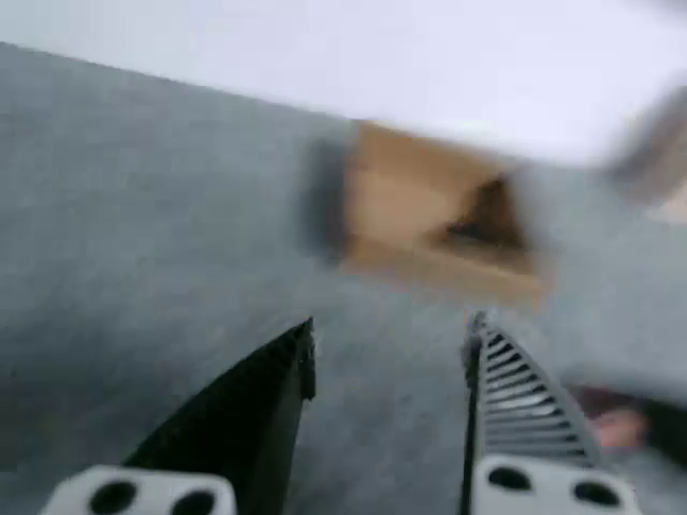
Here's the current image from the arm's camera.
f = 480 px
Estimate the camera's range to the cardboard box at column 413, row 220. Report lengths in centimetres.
The camera is 40.2 cm from the cardboard box at column 413, row 220.
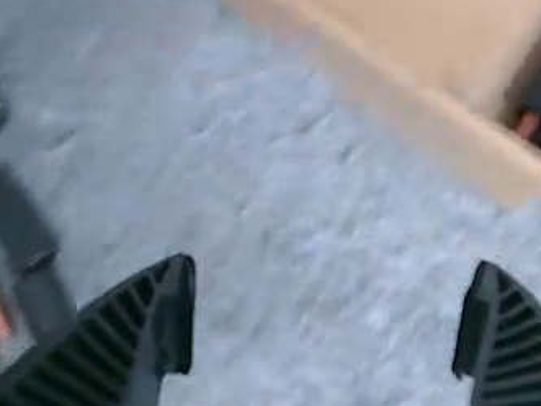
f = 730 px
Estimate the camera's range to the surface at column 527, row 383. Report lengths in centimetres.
The camera is 10.2 cm from the surface at column 527, row 383.
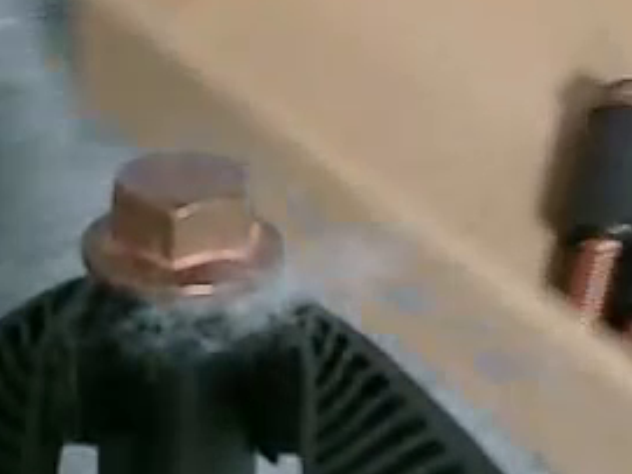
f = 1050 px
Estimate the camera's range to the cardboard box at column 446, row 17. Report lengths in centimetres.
The camera is 28.1 cm from the cardboard box at column 446, row 17.
